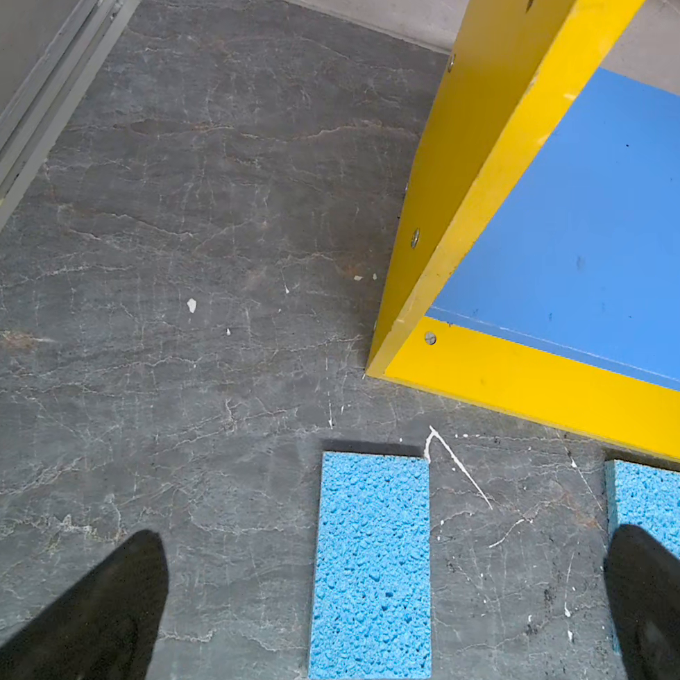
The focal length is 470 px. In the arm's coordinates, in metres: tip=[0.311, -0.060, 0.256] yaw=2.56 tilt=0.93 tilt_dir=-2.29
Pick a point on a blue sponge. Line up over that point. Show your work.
Blue sponge: at (373, 542)
Going straight down, the gripper lands at: (320, 544)
Error right in the image ≈ 0.036 m
Error up in the image ≈ 0.001 m
Image right, in the arm's axes = (cos(yaw), sin(yaw)) = (cos(2.56), sin(2.56)) = (-0.836, 0.549)
Image up, in the arm's axes = (-sin(yaw), cos(yaw)) = (-0.549, -0.836)
Move = error right × image right + error up × image up = 0.036 × (-0.836, 0.549) + 0.001 × (-0.549, -0.836) = (-0.031, 0.019) m
Goal = tip + move = (0.311, -0.060) + (-0.031, 0.019) = (0.280, -0.041) m
Distance to move = √((-0.031)² + 0.019²) = 0.036 m
Lined up before moving (within 0.02 m)? 0.036 ≥ 0.02, so no
